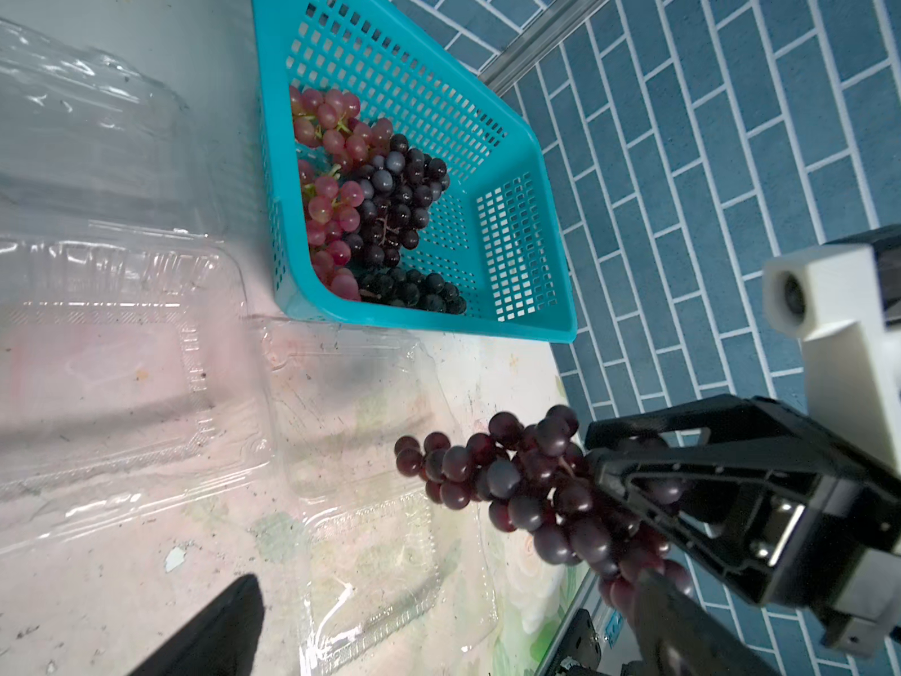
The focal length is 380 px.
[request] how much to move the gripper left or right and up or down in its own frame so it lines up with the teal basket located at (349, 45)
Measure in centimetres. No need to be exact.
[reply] Left: 8 cm and up: 17 cm.
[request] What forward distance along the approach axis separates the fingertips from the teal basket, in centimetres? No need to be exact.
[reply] 34 cm.
